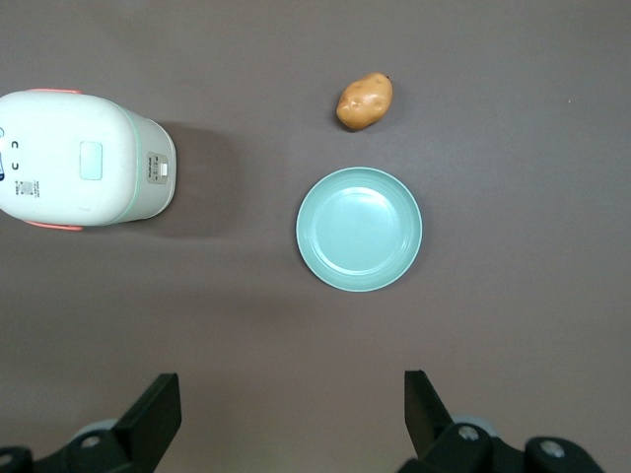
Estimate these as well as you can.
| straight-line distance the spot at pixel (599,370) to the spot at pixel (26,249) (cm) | 99.7 |
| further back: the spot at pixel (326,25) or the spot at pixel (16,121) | spot at pixel (326,25) |
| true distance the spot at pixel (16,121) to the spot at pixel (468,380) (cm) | 74.8 |
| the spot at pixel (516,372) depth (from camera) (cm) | 63.7 |
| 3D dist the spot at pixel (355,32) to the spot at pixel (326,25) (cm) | 4.6 |
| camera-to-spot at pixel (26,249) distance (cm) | 64.9 |
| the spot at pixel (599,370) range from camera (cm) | 63.0 |
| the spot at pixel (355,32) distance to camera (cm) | 59.0 |
